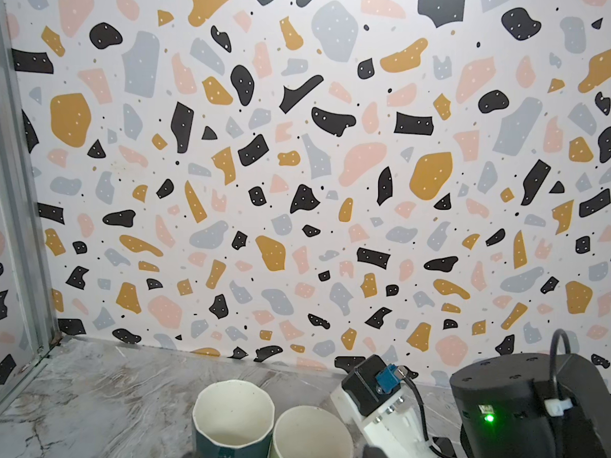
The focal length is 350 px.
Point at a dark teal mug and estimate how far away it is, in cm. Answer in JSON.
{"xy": [234, 406], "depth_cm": 39.9}
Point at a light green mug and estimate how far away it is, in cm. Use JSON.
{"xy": [312, 441], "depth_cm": 39.4}
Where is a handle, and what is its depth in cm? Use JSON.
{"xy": [226, 456], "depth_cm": 32.7}
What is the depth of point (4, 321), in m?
0.521
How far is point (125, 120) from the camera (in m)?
0.466
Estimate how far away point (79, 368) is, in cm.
53.0
